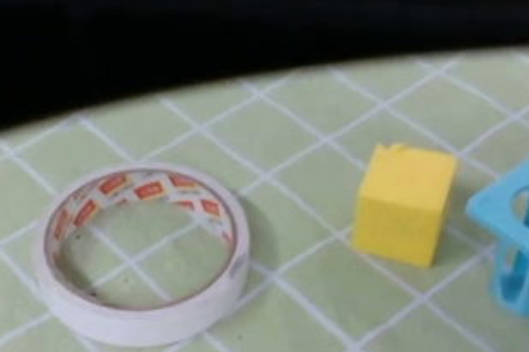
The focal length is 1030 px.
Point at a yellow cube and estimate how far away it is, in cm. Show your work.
Location: (408, 180)
Edges: (388, 257), (415, 149)
Size in the image = √((415 - 388)² + (257 - 149)²) = 111 px
Actual size ≈ 5.0 cm
Depth = focal length × actual size / size in the image = 1030 × 5.0 / 111 = 46.4 cm
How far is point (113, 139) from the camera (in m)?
0.533
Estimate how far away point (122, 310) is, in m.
0.429
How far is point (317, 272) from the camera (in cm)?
46.2
